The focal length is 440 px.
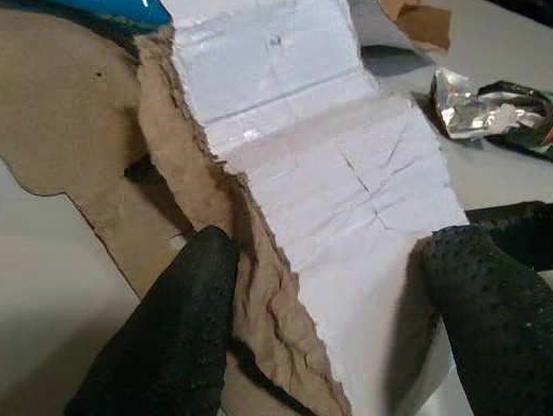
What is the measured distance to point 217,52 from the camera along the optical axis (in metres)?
0.120

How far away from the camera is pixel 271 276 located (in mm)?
90

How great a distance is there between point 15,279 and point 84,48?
0.080 meters

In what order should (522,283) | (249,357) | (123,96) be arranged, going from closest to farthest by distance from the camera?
(522,283)
(249,357)
(123,96)

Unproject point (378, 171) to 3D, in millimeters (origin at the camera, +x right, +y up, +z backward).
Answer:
(28, 10, -117)

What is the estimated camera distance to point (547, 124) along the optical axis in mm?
235

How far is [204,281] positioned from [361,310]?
3.8 cm

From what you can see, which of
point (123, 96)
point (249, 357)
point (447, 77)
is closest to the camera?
point (249, 357)

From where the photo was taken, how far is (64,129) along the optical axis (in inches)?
4.72

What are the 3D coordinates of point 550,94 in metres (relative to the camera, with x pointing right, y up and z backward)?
(0.161, 0.066, -0.247)

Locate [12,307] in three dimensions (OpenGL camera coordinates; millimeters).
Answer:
(-51, -19, -87)

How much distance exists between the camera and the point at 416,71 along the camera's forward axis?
26.2 centimetres

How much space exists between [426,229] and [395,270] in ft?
0.055

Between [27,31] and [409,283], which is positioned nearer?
[409,283]

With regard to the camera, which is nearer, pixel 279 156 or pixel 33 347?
pixel 33 347

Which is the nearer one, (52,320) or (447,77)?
(52,320)

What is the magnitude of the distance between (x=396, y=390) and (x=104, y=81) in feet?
0.385

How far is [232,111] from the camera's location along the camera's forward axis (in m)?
0.118

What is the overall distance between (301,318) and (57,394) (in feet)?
0.151

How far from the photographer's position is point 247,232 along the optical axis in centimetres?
10.3

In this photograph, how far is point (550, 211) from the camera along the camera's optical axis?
0.127 meters

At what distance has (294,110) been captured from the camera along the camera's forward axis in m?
0.127
